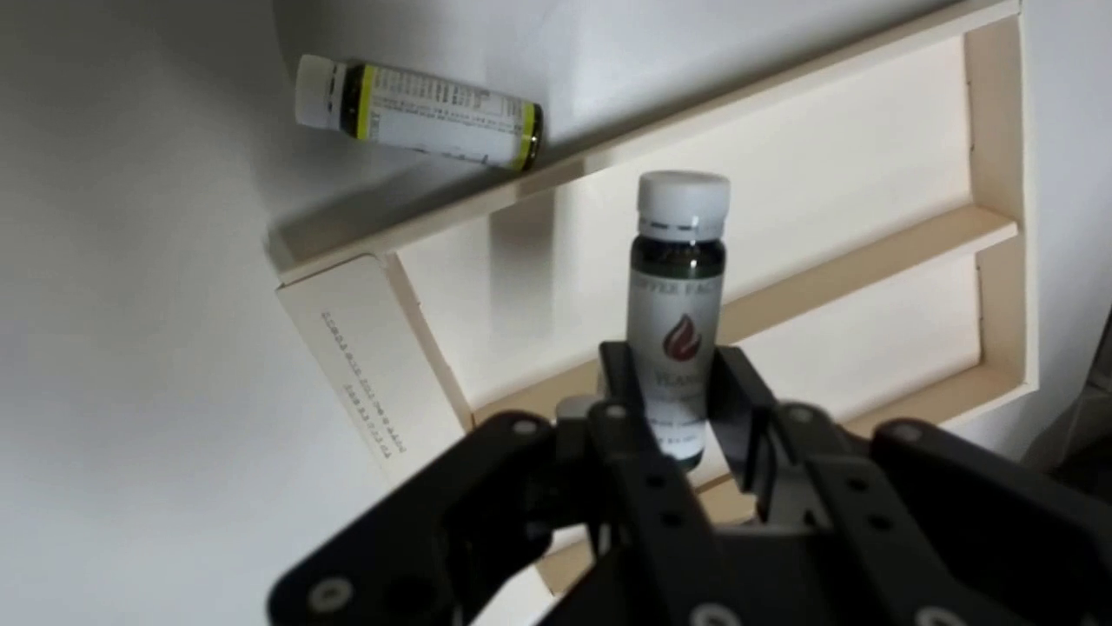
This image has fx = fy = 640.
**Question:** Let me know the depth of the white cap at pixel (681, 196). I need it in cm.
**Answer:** 14.4

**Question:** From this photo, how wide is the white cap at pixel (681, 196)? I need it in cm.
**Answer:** 2.1

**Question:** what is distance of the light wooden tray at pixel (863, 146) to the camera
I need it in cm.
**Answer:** 25.9

